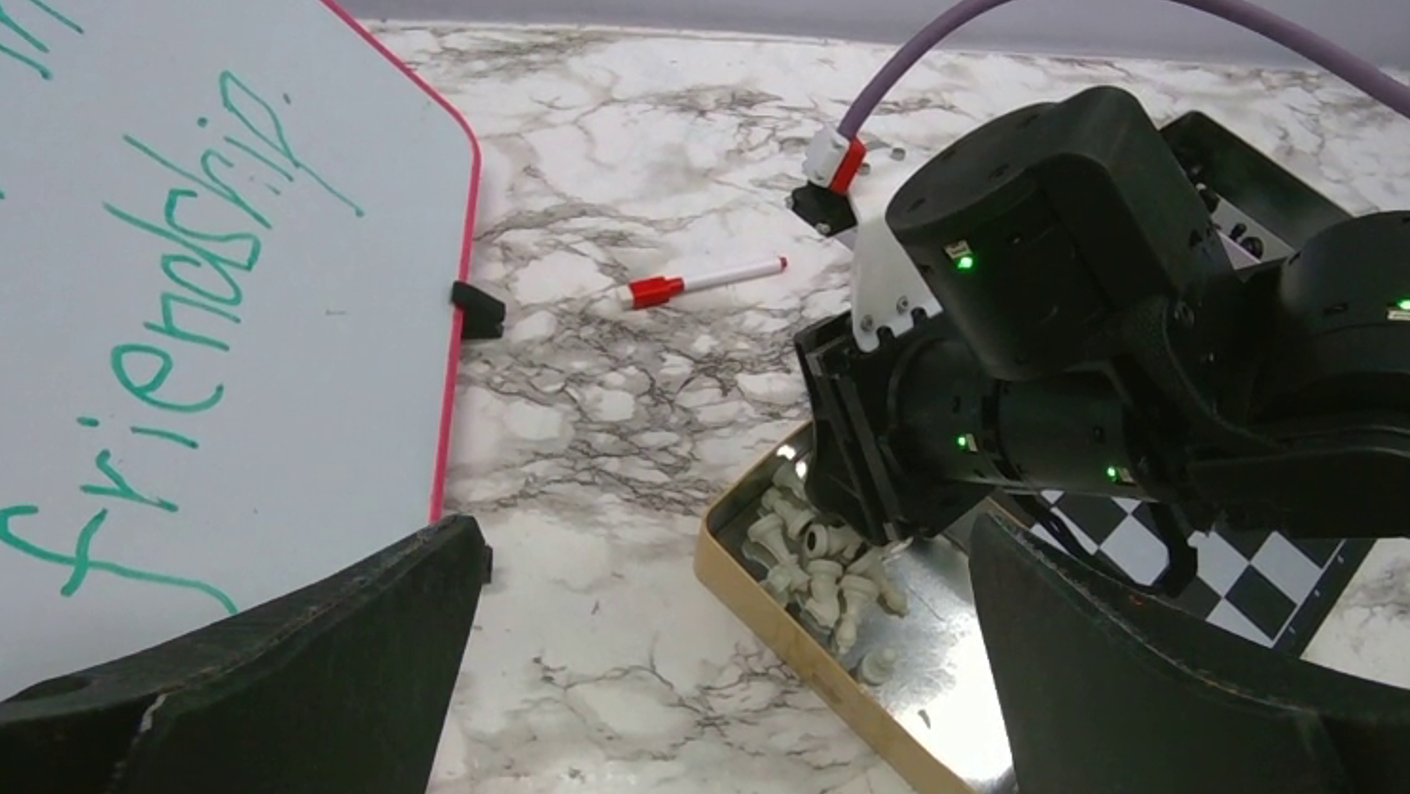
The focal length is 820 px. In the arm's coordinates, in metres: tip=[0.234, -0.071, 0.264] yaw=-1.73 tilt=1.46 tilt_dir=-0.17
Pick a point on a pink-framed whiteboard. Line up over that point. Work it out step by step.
Pink-framed whiteboard: at (180, 249)
Where the gripper would land: (657, 792)
Offset right in the image ≈ -0.201 m
Offset up in the image ≈ 0.165 m
Image right, in the arm's axes = (cos(yaw), sin(yaw)) = (cos(-1.73), sin(-1.73)) = (-0.159, -0.987)
Image up, in the arm's axes = (-sin(yaw), cos(yaw)) = (0.987, -0.159)
Move = offset right · image right + offset up · image up = -0.201 · (-0.159, -0.987) + 0.165 · (0.987, -0.159) = (0.195, 0.172) m
Target = tip + move = (0.234, -0.071) + (0.195, 0.172) = (0.429, 0.101) m
Distance to move = √(0.195² + 0.172²) = 0.260 m
Lined up before moving (within 0.02 m)? 0.260 ≥ 0.02, so no
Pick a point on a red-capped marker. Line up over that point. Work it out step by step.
Red-capped marker: at (707, 279)
Where the gripper would land: (657, 792)
Offset right in the image ≈ 0.011 m
Offset up in the image ≈ 0.295 m
Image right, in the arm's axes = (cos(yaw), sin(yaw)) = (cos(-1.73), sin(-1.73)) = (-0.159, -0.987)
Image up, in the arm's axes = (-sin(yaw), cos(yaw)) = (0.987, -0.159)
Move = offset right · image right + offset up · image up = 0.011 · (-0.159, -0.987) + 0.295 · (0.987, -0.159) = (0.289, -0.058) m
Target = tip + move = (0.234, -0.071) + (0.289, -0.058) = (0.523, -0.129) m
Distance to move = √(0.289² + (-0.058)²) = 0.295 m
Lined up before moving (within 0.02 m)? 0.295 ≥ 0.02, so no
